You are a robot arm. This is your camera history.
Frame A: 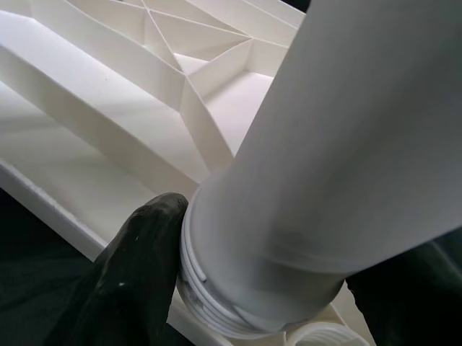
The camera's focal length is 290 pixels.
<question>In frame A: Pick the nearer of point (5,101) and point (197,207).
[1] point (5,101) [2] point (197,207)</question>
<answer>2</answer>
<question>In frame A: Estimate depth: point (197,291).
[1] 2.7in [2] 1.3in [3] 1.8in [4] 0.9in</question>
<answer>1</answer>
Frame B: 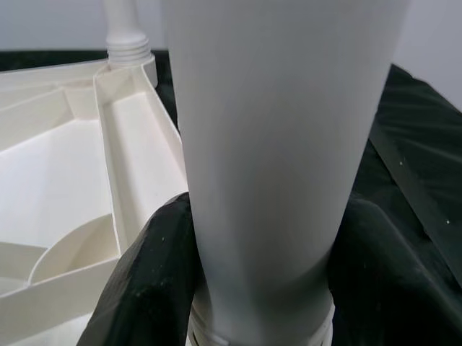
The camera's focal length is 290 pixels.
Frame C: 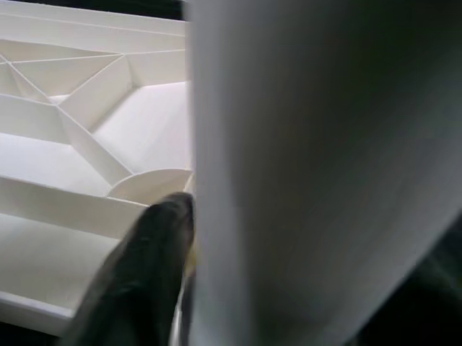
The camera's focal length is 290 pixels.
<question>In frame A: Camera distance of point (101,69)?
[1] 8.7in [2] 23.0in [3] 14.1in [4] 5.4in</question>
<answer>1</answer>
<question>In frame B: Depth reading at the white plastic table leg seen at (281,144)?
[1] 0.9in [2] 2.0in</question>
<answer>2</answer>
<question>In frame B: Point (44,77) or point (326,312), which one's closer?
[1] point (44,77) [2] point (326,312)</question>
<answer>2</answer>
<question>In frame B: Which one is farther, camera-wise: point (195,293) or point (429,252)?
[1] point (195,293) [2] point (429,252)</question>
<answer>2</answer>
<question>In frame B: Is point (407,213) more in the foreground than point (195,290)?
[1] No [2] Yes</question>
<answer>1</answer>
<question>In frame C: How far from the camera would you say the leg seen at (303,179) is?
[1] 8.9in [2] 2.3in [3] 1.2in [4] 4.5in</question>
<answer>2</answer>
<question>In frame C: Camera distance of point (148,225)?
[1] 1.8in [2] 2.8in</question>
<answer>2</answer>
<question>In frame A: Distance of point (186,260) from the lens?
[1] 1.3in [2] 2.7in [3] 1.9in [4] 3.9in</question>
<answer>2</answer>
